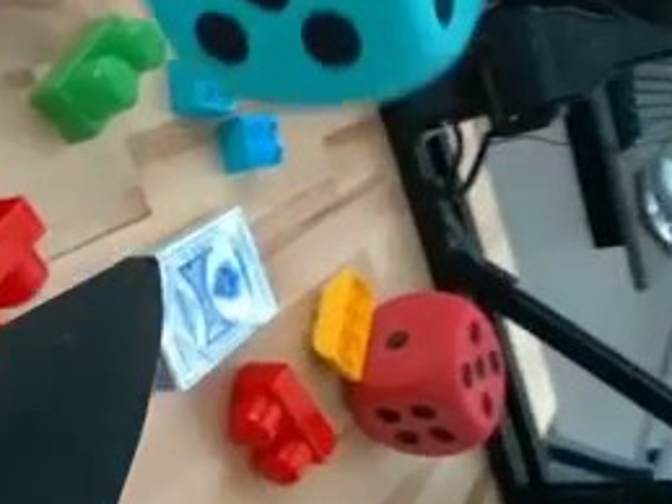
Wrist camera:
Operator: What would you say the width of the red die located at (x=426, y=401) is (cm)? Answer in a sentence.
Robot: To grasp the red die located at (x=426, y=401), the gripper must open about 9 cm.
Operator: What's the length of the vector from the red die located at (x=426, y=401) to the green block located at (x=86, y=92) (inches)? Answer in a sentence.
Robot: The distance from the red die located at (x=426, y=401) to the green block located at (x=86, y=92) is 11 in.
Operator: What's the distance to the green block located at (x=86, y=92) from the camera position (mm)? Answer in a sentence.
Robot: From where the picture was taken, the green block located at (x=86, y=92) is about 381 mm away.
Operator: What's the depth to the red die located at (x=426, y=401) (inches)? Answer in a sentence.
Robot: The red die located at (x=426, y=401) is at a depth of 20 in.
